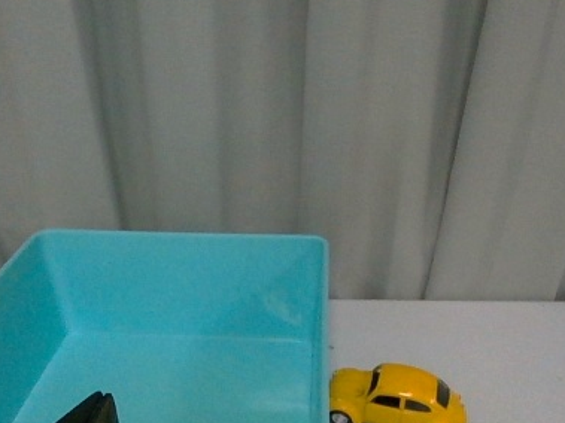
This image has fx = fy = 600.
(1) To get the tool pointing straight at the toy at x=394, y=398, which way do I go and by how much (mm)? Just the number. Count right and down as positive.
Solution: [63, 218]
(2) On which side, left or right, of the fingers is the turquoise plastic bin at x=199, y=329?
Solution: left
(3) How far in front of the end effector tip, along its axis, is the toy at x=394, y=398 (mm)? Just the number.
Solution: 242
(4) Forward distance along the gripper's pointing direction, fingertips to the turquoise plastic bin at x=199, y=329 (mm)? Just the number.
Solution: 352
